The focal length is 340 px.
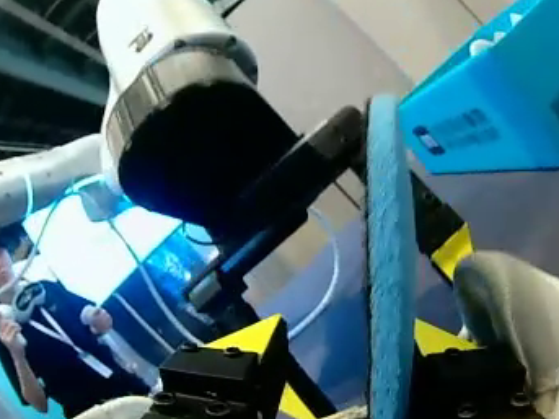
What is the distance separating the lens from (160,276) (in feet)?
6.993

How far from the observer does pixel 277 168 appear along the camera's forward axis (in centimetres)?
15.8

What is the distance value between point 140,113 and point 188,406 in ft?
0.308

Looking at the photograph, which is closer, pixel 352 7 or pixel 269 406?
pixel 269 406

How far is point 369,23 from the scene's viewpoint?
156.4 centimetres

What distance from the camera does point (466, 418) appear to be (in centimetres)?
5.8

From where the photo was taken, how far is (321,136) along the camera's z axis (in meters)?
0.153

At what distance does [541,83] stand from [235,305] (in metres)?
0.311

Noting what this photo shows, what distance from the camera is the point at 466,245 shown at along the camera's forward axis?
4.90 inches

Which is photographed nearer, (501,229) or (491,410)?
(491,410)

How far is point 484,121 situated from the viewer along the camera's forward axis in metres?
0.317

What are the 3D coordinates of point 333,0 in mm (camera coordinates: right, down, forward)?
(241, -1091, 1547)

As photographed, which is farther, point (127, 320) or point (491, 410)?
point (127, 320)

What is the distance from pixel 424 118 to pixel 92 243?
5.737 ft

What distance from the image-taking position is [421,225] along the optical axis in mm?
132

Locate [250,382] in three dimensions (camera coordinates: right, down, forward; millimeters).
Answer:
(-9, 44, 80)

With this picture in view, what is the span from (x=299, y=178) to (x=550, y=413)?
13.5cm
